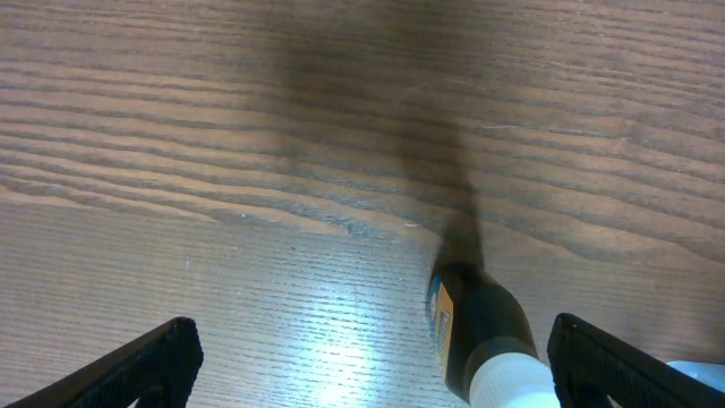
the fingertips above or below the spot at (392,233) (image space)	below
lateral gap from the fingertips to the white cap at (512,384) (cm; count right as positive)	4.4
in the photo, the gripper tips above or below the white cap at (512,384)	above
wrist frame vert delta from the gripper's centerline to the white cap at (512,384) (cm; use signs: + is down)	2.2
